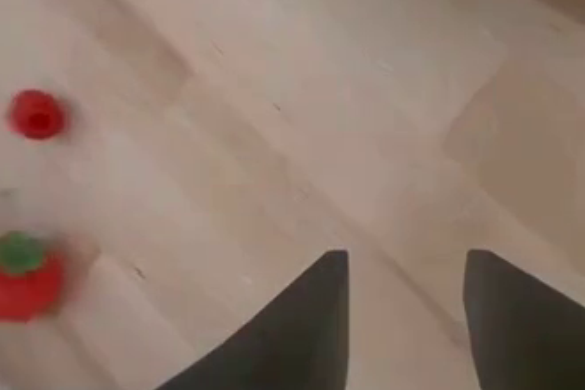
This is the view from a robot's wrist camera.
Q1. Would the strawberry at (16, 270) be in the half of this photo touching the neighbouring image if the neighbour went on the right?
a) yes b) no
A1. b

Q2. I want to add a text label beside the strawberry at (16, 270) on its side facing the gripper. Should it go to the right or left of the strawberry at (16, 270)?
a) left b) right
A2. b

